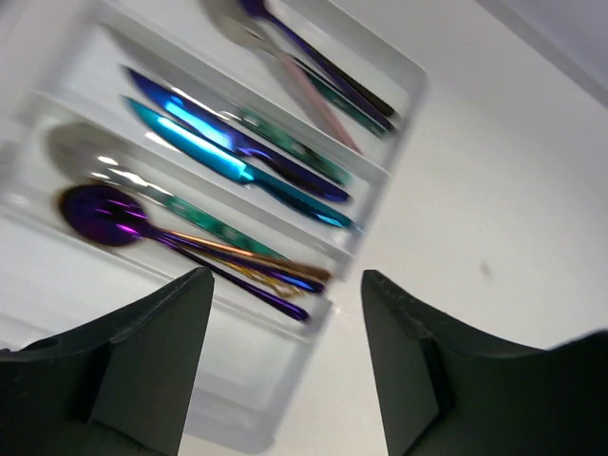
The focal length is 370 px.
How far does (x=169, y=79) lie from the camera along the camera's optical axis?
295 mm

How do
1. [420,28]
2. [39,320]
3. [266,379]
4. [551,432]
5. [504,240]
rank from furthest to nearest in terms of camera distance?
[504,240]
[420,28]
[266,379]
[39,320]
[551,432]

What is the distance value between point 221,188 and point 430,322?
231mm

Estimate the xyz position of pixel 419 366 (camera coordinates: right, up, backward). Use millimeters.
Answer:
(26, -28, -80)

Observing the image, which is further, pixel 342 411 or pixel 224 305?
pixel 342 411

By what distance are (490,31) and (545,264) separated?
0.265 meters

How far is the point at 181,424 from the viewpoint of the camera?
115 millimetres

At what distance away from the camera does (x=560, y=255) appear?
0.425m

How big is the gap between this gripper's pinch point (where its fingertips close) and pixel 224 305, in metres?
0.177

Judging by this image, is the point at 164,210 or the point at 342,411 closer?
the point at 164,210

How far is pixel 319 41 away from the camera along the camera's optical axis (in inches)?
13.15

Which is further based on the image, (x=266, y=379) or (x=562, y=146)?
(x=562, y=146)

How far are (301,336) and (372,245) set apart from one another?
108mm

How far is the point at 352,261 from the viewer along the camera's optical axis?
34.7cm

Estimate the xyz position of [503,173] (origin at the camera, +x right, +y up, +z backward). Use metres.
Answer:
(0.220, 0.066, -0.400)

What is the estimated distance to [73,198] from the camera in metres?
0.252

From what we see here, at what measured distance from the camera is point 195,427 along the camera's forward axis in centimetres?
30.5

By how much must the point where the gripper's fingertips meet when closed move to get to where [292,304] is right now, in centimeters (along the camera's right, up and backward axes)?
(-0.1, -4.4, -17.5)

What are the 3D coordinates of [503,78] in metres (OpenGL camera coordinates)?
(0.223, 0.170, -0.401)

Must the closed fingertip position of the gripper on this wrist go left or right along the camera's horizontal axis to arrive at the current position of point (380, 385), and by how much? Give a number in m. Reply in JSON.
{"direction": "right", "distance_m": 0.031}

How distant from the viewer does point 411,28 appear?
0.367m

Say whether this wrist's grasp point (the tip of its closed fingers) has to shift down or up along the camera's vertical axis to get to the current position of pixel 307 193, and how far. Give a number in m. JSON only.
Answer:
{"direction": "up", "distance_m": 0.053}

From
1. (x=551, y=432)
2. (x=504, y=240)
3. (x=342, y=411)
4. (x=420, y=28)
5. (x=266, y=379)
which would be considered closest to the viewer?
(x=551, y=432)

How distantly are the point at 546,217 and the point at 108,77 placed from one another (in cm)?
46.2

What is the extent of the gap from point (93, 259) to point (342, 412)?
0.254 m

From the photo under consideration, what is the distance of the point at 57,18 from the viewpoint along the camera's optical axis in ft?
0.901

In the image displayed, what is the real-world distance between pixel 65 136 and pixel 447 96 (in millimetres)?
350
